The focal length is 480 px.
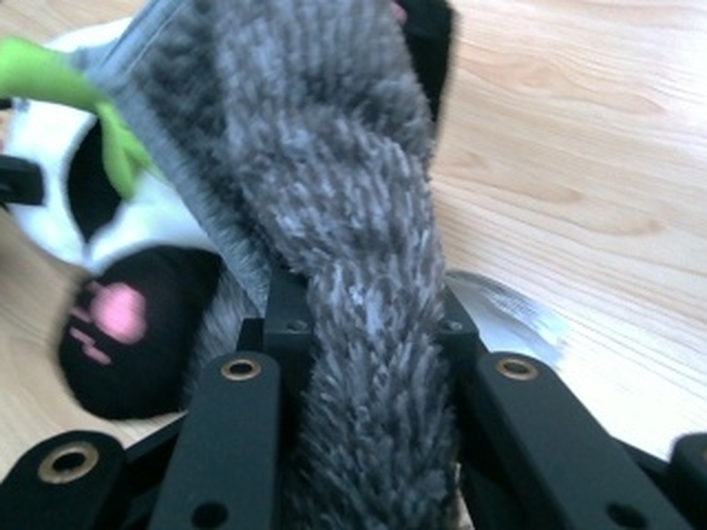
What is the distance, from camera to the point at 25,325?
275mm

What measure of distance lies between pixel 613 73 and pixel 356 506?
257 millimetres

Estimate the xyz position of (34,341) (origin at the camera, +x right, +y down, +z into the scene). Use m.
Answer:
(-0.190, 0.046, 0.269)

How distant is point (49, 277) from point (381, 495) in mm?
291

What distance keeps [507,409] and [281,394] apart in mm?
31

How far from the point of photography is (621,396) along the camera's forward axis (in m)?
0.193

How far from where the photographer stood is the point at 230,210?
0.097 metres

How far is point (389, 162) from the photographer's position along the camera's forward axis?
88 mm

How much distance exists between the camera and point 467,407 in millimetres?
78

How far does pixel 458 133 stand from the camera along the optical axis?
0.258m

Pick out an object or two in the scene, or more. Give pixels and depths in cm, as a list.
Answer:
- grey cloth [330,166]: 8.6 cm

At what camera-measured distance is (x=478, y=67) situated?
0.893 ft

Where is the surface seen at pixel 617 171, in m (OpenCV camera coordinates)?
(0.120, -0.043, 0.230)

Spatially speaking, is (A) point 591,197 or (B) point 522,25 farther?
(B) point 522,25

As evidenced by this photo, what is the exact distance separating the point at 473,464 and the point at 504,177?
0.626 feet

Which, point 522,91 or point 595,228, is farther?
point 522,91

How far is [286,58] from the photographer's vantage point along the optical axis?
86mm

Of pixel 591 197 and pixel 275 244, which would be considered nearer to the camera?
pixel 275 244
